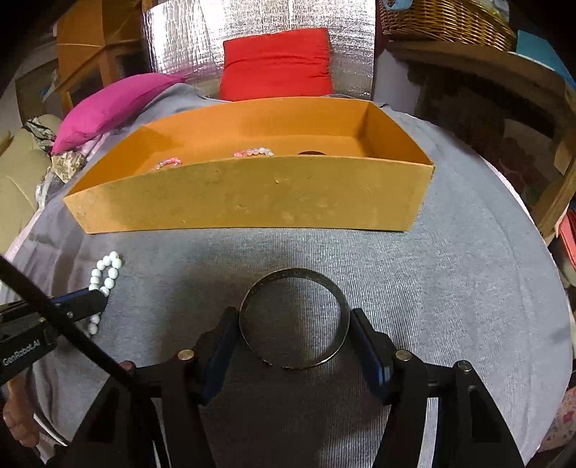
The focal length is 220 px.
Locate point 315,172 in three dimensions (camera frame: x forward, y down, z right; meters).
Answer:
(0.128, -0.049, 0.014)

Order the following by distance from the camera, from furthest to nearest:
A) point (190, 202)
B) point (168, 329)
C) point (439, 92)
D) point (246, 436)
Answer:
point (439, 92), point (190, 202), point (168, 329), point (246, 436)

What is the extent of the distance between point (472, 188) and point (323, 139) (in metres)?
0.219

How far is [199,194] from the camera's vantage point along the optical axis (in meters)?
0.145

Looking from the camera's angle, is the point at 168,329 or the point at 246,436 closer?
the point at 246,436

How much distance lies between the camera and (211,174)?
13.1 centimetres

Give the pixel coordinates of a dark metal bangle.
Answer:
[295, 274]

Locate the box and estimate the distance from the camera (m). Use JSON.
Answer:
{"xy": [252, 194], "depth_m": 0.144}

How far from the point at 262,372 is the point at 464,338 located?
0.426 feet

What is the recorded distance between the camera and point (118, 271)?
0.150 meters

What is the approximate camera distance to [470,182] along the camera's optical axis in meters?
0.221

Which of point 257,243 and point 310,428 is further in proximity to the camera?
point 257,243

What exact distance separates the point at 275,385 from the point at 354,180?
12.7 centimetres

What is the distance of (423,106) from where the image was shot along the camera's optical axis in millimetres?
689

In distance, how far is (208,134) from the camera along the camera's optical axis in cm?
28.8

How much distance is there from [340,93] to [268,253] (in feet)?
3.057

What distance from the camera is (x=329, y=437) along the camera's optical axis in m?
0.081

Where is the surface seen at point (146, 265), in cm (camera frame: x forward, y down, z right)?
(15.2, 0.9, -11.8)

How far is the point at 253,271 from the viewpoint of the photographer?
0.145 meters
